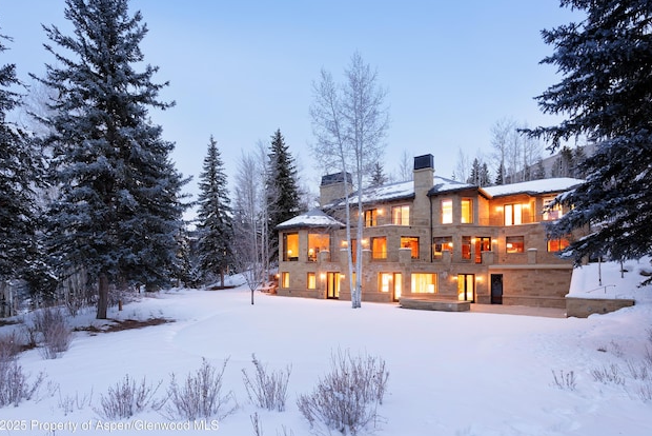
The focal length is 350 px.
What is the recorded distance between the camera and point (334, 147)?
2191cm

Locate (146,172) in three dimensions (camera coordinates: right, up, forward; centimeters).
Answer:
(-773, 197, 1515)

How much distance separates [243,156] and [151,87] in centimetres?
2065

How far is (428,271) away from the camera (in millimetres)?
25208

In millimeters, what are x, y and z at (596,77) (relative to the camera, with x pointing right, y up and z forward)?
(6065, 3140, 7899)

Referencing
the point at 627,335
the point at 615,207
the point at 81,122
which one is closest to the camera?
the point at 615,207

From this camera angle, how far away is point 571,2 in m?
9.02

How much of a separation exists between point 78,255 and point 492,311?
20.3 meters

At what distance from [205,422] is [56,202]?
39.6 feet

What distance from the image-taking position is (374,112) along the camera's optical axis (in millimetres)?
21198

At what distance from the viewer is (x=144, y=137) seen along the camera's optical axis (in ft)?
47.5

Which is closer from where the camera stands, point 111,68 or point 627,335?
point 627,335

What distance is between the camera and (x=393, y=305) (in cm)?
2239

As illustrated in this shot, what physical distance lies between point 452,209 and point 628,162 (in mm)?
18969

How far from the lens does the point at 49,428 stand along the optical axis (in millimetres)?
4568

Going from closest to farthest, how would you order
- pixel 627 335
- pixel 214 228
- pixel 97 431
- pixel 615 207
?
pixel 97 431, pixel 615 207, pixel 627 335, pixel 214 228

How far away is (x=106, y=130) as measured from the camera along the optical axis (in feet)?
49.5

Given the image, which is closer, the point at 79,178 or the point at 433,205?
the point at 79,178

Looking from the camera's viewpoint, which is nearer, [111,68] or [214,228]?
[111,68]

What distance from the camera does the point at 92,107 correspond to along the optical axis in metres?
13.9

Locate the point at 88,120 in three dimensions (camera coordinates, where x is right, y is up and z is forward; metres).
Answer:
(-9.38, 3.85, 13.91)

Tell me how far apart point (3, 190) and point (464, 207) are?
85.8ft

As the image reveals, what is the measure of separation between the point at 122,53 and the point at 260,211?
2131cm
